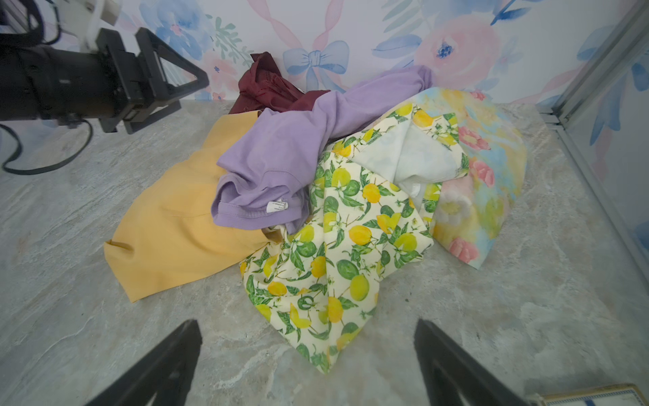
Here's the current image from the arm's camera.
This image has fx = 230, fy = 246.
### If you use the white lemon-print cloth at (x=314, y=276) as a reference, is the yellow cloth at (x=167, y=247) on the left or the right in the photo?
Left

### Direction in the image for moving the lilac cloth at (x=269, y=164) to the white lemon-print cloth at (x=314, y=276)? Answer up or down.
Down

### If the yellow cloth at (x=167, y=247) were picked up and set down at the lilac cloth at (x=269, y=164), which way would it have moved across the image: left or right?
Right

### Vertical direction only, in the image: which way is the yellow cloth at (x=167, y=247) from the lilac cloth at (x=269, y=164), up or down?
Down

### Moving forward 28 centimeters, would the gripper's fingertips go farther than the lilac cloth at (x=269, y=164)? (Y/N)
Y

